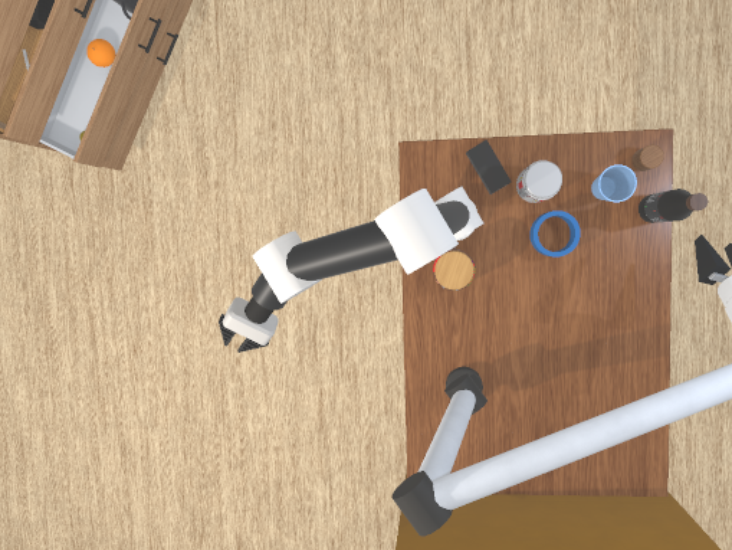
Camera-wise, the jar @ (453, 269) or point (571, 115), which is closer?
The jar @ (453, 269).

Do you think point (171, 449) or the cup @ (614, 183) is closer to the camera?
The cup @ (614, 183).

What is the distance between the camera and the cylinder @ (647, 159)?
~4.0 ft.

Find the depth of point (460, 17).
~6.8 ft.

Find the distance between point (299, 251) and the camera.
~2.9 ft.

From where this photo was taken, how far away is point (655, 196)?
~4.0 ft.

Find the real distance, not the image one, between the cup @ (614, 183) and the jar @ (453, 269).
~1.3 ft.

